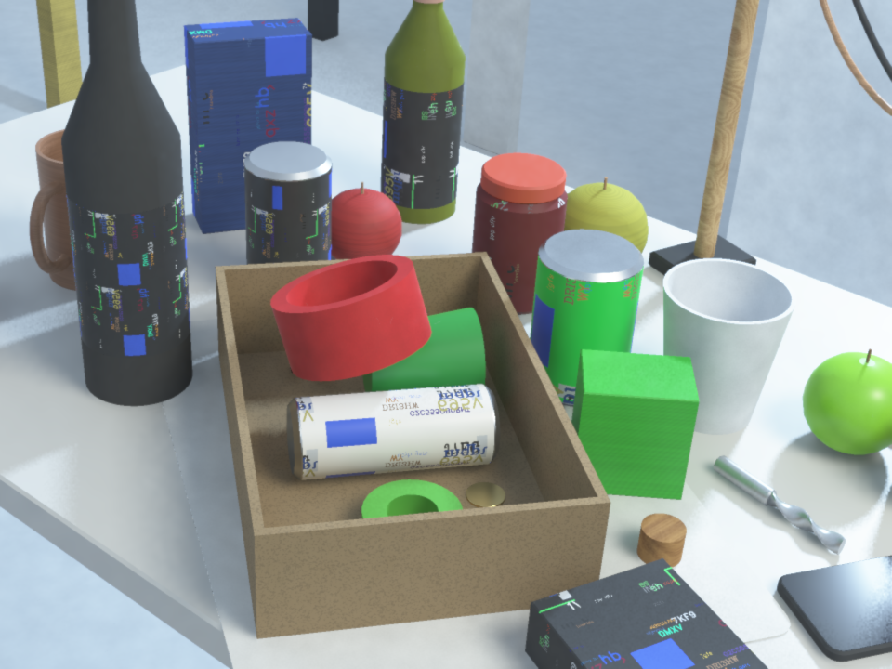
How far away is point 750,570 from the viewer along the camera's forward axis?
83.9 centimetres

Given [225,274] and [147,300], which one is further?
[225,274]

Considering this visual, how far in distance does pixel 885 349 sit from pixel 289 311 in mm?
494

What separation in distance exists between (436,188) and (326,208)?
18.7 centimetres

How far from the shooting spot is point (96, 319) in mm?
920

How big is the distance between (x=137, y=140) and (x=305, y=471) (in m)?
0.23

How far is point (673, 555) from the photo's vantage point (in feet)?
2.73

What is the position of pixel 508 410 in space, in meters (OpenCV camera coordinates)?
(0.044, 0.053, 0.958)

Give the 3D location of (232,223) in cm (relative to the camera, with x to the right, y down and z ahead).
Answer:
(-18.5, -9.6, 118.1)

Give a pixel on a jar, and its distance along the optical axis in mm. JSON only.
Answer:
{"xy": [518, 218], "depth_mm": 1036}

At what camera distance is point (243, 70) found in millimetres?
1113

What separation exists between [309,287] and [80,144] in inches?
6.97

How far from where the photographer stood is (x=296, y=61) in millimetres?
1126

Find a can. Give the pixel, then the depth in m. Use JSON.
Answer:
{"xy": [392, 431], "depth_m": 0.866}

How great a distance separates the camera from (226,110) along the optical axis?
1126 millimetres

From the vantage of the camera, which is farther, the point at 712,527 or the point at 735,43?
the point at 735,43

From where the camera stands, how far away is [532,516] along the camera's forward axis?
76.1 cm

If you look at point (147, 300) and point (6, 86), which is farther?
point (6, 86)

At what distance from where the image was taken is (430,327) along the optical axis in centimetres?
93.4
